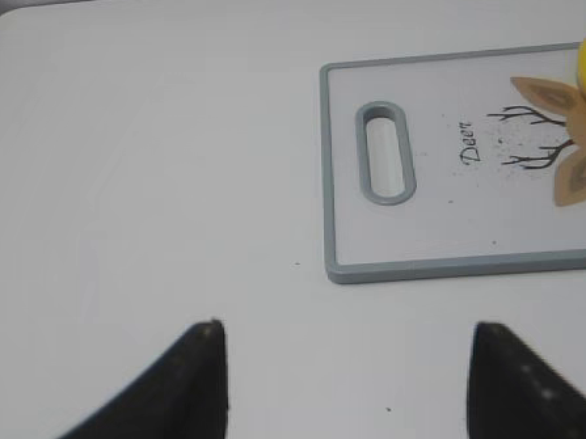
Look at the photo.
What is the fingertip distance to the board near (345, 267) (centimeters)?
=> 30.6 cm
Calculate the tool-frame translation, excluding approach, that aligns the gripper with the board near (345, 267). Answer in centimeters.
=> 0.3 cm right and 11.9 cm down
